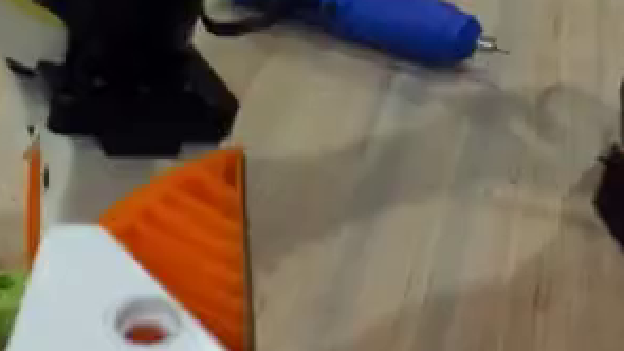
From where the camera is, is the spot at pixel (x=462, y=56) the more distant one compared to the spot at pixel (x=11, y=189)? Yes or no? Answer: Yes.
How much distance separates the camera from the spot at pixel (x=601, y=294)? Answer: Approximately 407 mm.
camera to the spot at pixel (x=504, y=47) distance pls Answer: Approximately 602 mm.
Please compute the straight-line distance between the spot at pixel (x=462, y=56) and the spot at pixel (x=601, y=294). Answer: Approximately 214 mm.
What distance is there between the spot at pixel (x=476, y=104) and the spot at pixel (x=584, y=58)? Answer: Approximately 127 mm.
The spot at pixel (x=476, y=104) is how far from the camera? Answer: Approximately 533 mm.
